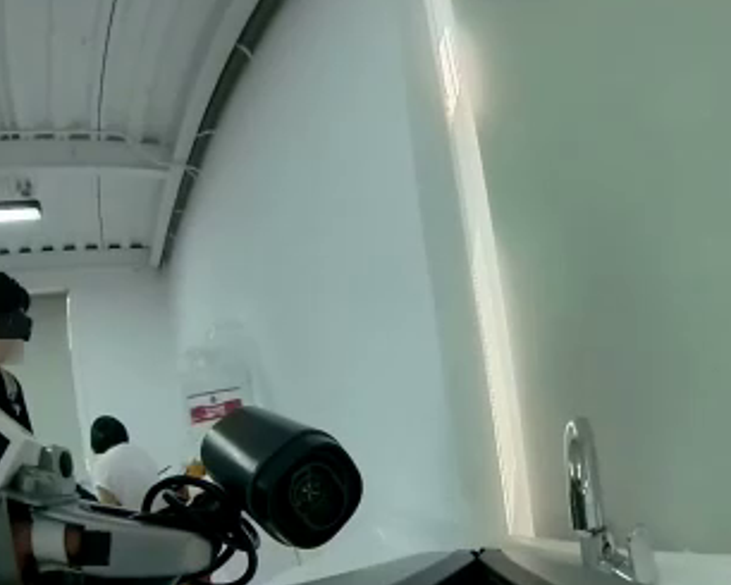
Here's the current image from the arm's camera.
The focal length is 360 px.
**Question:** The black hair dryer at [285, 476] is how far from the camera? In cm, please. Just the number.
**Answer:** 20.2

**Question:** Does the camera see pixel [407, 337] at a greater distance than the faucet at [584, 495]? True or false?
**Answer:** True.

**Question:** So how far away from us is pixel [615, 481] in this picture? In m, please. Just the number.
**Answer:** 0.416

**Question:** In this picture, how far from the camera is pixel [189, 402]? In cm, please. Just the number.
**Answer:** 127.9

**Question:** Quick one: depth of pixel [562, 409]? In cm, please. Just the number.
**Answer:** 51.4

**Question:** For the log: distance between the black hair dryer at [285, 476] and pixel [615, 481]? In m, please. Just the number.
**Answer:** 0.515

